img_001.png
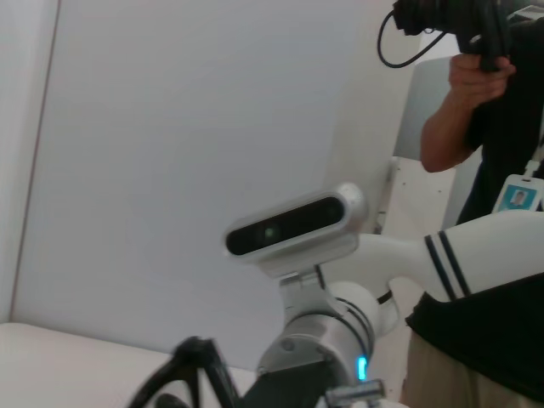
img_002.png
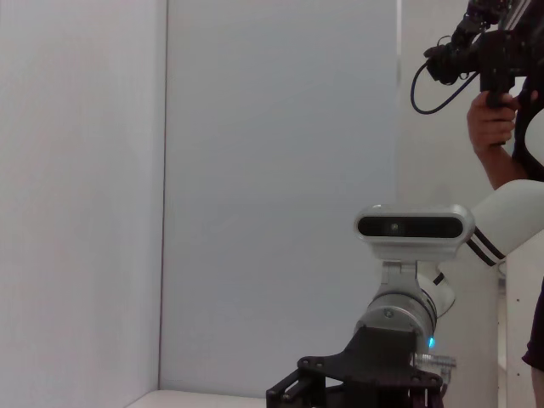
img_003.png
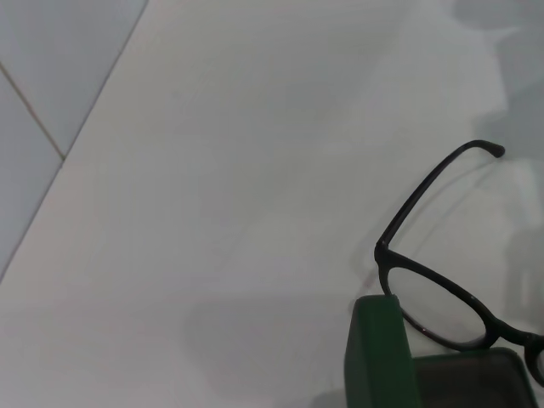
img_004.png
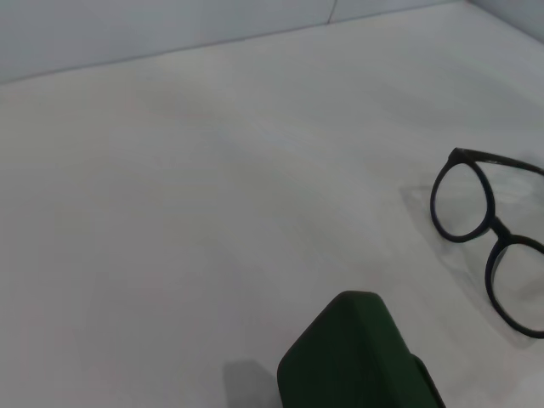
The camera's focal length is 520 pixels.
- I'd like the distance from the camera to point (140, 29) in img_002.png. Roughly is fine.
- ~79 centimeters.
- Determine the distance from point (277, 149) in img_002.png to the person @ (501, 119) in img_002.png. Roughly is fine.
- ~32 centimeters.
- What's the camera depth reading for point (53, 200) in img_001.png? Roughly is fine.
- ~70 centimeters.
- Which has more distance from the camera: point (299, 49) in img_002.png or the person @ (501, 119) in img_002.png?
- Point (299, 49) in img_002.png.
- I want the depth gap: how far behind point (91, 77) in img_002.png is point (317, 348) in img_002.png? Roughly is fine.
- ~14 centimeters.
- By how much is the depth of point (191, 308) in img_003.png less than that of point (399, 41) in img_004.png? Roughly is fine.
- 30 centimeters.
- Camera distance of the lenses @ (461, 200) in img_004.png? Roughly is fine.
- ~44 centimeters.
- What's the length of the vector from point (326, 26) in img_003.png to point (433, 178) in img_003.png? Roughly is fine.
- ~22 centimeters.
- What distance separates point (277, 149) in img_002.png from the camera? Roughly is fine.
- ~83 centimeters.
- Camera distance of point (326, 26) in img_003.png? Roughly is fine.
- ~50 centimeters.
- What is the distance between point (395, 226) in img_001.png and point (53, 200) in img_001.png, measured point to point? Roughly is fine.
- ~92 centimeters.
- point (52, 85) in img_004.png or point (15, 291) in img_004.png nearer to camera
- Point (15, 291) in img_004.png.
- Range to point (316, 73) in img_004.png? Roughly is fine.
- ~53 centimeters.
